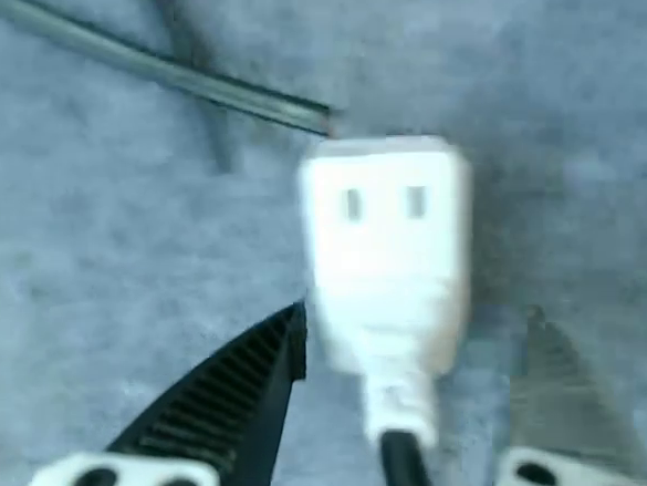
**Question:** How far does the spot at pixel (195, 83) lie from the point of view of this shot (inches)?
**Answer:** 4.2 in

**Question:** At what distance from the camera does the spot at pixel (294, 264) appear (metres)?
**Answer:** 0.123 m

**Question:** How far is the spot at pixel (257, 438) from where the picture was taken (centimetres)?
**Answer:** 9.2 cm

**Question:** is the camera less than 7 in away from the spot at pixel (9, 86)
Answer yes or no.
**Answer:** yes

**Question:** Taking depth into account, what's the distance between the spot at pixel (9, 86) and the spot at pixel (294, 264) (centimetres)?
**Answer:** 7.4 cm

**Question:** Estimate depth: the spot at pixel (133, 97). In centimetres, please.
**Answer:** 11.0 cm

